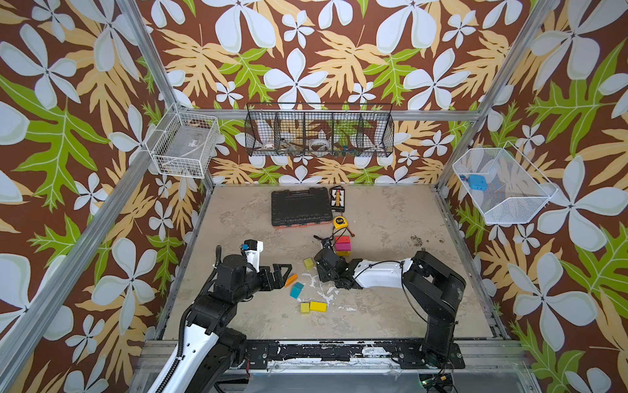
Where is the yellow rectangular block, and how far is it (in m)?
(320, 307), 0.844 m
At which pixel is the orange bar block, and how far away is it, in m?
(292, 279), 0.891 m
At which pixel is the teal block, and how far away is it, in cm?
(297, 289), 87.1 cm
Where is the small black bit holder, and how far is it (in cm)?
(337, 193), 117.7 cm
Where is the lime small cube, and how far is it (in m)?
(305, 307), 0.831 m
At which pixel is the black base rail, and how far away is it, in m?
(403, 354), 0.756 m
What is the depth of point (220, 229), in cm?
107.3
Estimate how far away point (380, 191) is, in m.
1.212
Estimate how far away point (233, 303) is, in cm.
55.8
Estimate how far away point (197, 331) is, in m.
0.495
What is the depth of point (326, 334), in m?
0.802
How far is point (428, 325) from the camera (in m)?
0.586
